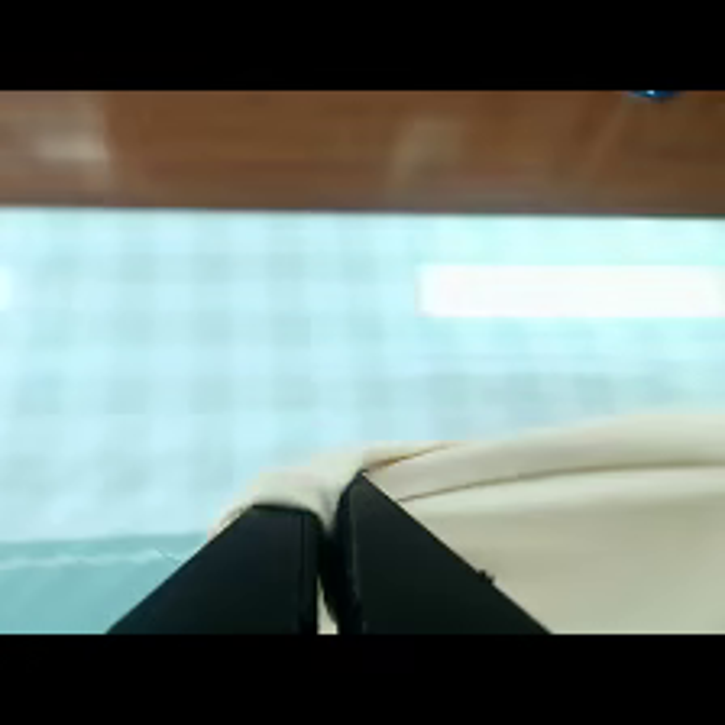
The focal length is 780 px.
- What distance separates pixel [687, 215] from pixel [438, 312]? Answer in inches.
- ~14.3 in
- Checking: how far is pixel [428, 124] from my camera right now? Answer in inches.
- Around 38.2 in.
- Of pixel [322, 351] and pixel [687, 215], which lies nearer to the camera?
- It's pixel [322, 351].
